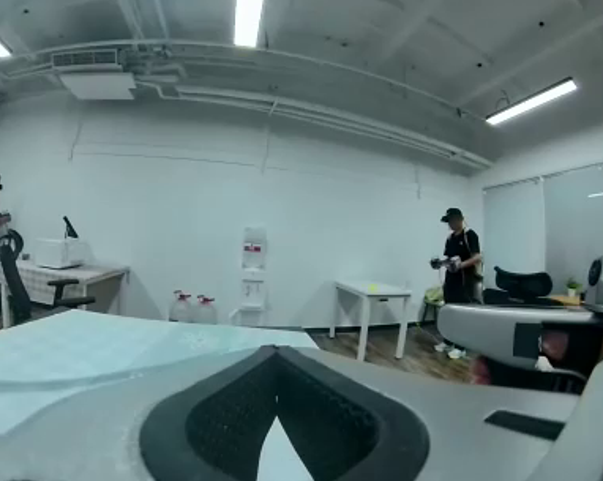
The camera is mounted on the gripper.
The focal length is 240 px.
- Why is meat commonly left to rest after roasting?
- Resting allows the juices to redistribute, so that the meat remains moist when it is carved.
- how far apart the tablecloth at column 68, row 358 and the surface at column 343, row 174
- 3.27 m
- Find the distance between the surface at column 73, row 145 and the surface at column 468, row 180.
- 6.36 m
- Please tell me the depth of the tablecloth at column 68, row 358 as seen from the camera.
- 0.46 m
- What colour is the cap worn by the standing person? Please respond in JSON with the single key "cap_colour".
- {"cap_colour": "black"}
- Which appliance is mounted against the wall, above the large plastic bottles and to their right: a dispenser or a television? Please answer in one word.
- Dispenser
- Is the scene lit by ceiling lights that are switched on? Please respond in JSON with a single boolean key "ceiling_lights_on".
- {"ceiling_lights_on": true}
